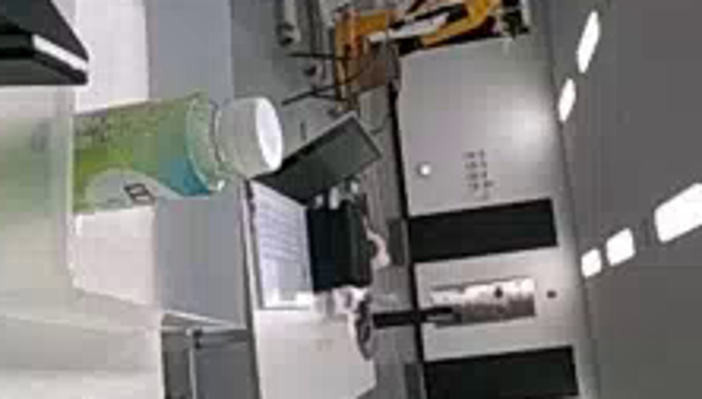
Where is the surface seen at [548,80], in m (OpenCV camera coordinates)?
(1.987, -1.182, 6.871)

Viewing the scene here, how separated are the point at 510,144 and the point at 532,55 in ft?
3.041

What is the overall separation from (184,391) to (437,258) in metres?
4.827

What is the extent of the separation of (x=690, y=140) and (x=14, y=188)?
4.670m

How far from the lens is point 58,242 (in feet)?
1.187

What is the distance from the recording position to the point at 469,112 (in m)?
6.903

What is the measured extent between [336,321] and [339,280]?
26.3 cm

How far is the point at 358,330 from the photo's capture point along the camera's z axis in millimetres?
2082

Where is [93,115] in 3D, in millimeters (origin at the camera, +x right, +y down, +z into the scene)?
(-139, -45, 382)

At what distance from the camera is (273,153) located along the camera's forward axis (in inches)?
14.94

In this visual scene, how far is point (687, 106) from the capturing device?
4.401m

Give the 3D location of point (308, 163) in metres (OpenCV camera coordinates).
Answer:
(-0.084, -0.072, 1.410)

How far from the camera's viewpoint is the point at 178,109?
366mm

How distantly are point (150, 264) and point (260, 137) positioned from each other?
30.0 centimetres

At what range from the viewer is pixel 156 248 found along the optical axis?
24.58 inches

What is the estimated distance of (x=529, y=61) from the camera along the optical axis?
6.908 meters

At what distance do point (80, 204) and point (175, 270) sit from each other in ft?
0.796

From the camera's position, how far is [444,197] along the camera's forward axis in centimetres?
686.8
